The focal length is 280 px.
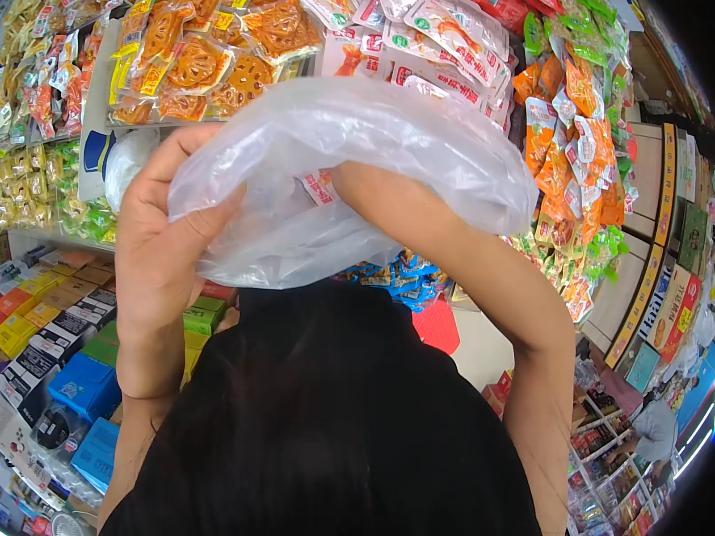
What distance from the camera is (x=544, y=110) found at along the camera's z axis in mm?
266

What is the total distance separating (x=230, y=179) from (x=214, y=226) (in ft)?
0.083

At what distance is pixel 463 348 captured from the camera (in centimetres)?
97.7

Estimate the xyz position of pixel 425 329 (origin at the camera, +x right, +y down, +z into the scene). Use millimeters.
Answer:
(249, 222, 962)

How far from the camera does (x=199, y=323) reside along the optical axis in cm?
91.3

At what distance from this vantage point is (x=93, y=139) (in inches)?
9.01

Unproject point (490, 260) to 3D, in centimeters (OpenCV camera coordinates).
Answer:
(11.7, -0.7, 21.9)

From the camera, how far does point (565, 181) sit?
307 millimetres

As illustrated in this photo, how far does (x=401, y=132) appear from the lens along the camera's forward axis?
80mm

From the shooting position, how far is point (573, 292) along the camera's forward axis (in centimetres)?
55.4

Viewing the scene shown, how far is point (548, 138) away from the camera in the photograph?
0.280m

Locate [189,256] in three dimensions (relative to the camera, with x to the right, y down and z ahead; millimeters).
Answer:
(-73, -6, 104)

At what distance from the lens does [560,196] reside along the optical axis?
0.319m
